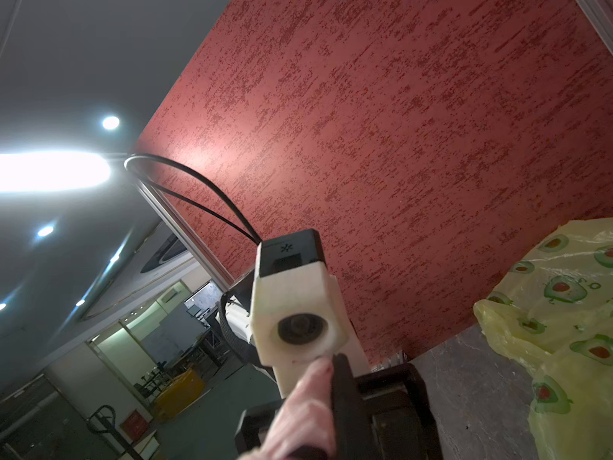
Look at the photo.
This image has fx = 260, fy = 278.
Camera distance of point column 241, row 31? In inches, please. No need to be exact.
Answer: approximately 24 in
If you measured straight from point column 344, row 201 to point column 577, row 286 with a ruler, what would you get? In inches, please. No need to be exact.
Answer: approximately 19 in
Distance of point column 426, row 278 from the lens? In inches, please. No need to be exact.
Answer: approximately 26 in
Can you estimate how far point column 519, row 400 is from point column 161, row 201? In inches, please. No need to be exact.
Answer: approximately 37 in
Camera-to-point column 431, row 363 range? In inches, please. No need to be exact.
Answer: approximately 24 in
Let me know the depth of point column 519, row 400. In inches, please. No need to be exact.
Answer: approximately 16 in
